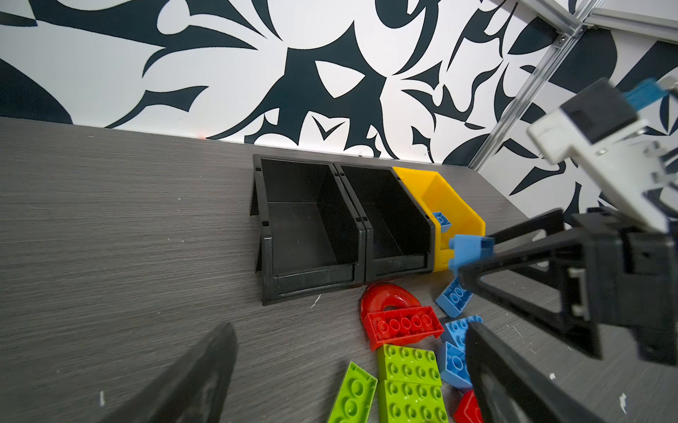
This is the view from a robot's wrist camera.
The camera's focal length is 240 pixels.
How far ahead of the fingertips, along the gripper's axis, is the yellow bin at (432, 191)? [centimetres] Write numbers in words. thirty-nine centimetres
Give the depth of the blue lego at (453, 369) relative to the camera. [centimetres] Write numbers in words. twenty-seven centimetres
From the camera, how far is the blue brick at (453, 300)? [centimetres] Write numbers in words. thirty-four centimetres
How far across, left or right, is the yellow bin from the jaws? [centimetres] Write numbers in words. eighteen centimetres to the right
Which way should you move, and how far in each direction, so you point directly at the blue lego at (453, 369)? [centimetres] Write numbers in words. twelve centimetres to the right / nineteen centimetres down
